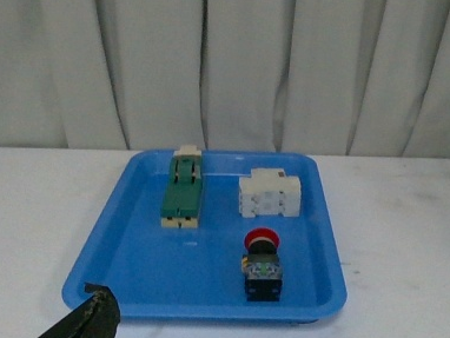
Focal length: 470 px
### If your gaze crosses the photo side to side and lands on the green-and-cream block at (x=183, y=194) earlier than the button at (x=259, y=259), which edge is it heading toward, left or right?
right

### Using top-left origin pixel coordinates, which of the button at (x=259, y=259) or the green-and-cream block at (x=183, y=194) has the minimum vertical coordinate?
the green-and-cream block

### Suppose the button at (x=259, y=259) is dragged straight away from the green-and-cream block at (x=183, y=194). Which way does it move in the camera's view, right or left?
right

